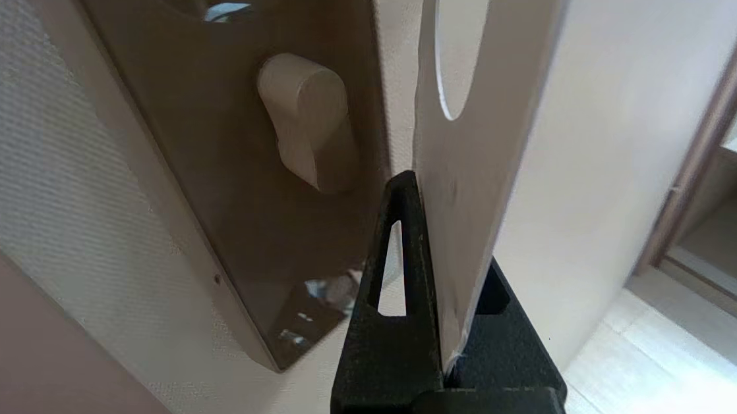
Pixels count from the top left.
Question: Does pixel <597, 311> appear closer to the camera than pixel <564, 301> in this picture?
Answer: No.

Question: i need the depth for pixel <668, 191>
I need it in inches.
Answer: 37.9

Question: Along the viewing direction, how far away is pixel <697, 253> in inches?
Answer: 42.2

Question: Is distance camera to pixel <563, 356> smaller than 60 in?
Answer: Yes.

